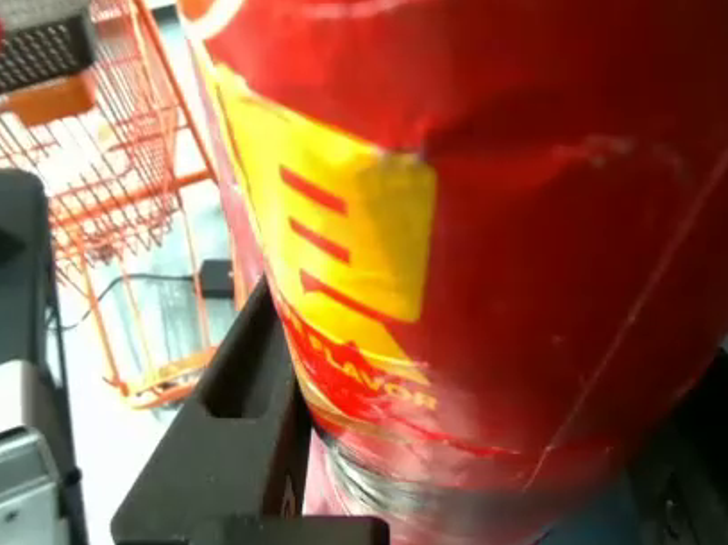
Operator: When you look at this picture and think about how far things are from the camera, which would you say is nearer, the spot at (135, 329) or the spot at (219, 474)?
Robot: spot at (219, 474)
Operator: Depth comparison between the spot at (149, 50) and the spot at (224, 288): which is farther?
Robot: spot at (224, 288)
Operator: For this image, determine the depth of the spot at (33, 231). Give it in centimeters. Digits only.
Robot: 46.2
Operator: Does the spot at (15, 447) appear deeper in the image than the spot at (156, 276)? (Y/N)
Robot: N
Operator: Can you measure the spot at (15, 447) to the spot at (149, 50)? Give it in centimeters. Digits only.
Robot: 70.9
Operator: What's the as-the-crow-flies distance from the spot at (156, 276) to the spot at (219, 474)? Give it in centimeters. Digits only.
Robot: 138.5
